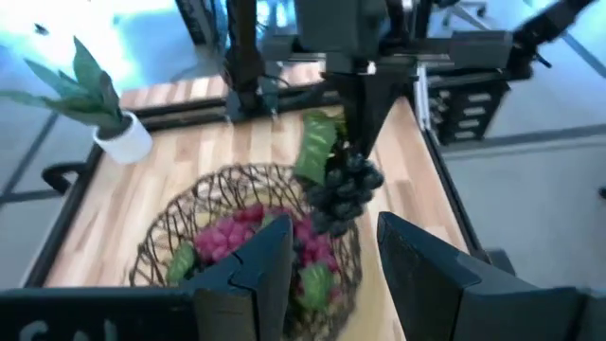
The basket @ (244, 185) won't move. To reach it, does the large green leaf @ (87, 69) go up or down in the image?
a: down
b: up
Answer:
a: down
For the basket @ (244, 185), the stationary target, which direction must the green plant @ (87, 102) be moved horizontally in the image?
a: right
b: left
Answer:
a: right
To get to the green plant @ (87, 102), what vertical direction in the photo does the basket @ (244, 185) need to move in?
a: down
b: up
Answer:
b: up
